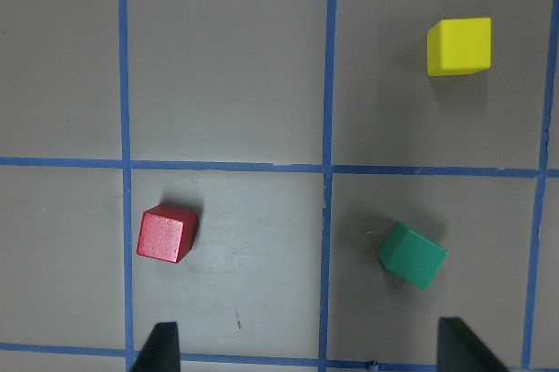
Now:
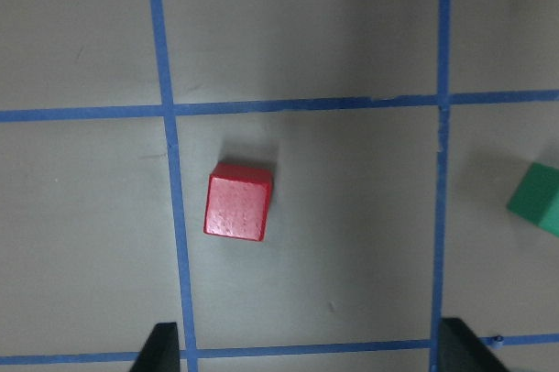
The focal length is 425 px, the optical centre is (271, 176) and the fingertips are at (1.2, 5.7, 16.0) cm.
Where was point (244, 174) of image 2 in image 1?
[169, 213]
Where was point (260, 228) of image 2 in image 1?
[177, 253]
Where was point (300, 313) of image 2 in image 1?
[214, 327]
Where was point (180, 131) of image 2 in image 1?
[134, 180]
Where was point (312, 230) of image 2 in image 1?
[225, 261]
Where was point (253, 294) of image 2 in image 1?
[177, 307]
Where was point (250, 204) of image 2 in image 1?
[170, 235]
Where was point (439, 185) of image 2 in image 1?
[324, 233]
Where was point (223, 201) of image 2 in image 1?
[151, 231]
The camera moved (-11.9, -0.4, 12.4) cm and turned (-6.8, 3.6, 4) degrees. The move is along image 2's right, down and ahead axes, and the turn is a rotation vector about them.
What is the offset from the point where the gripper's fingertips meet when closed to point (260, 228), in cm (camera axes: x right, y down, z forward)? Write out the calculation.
Same point in image 1: (177, 253)
Lens distortion: small
Corrected for the turn = (177, 253) rotated by (6.8, -3.6, -4) degrees = (154, 210)
Parallax in x = 154 - 260 = -106 px
Pixels from centre = 154 - 271 = -117 px
Depth = (focal length * move right - pixels from centre * move ahead) / parallax = (425 * (-11.9) - (-117) * 12.4) / (-106) = (-5057.5 - (-1450.8)) / (-106) = -3606.7 / (-106) = 34.0 cm
Right of the camera = (x - centre x) * depth / focal length = (260 - 271) * 34.0 / 425 = -0.9 cm
Down from the camera = (y - centre y) * depth / focal length = (228 - 176) * 34.0 / 425 = 4.2 cm
Offset = (right, down, depth) - fingertips = (-0.9, 4.2, 34.0) - (1.2, 5.7, 16.0) = (-2.1, -1.5, 18.0) cm
Is that point where the fingertips would close? no
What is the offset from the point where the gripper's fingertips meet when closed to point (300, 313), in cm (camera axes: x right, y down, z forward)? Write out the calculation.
Same point in image 1: (214, 327)
Lens distortion: small
Corrected for the turn = (214, 327) rotated by (6.8, -3.6, -4) degrees = (198, 278)
Parallax in x = 198 - 300 = -102 px
Pixels from centre = 198 - 271 = -73 px
Depth = (focal length * move right - pixels from centre * move ahead) / parallax = (425 * (-11.9) - (-73) * 12.4) / (-102) = (-5057.5 - (-905.2)) / (-102) = -4152.3 / (-102) = 40.7 cm
Right of the camera = (x - centre x) * depth / focal length = (300 - 271) * 40.7 / 425 = 2.8 cm
Down from the camera = (y - centre y) * depth / focal length = (313 - 176) * 40.7 / 425 = 13.1 cm
Offset = (right, down, depth) - fingertips = (2.8, 13.1, 40.7) - (1.2, 5.7, 16.0) = (1.6, 7.4, 24.7) cm
Is that point where the fingertips would close? no
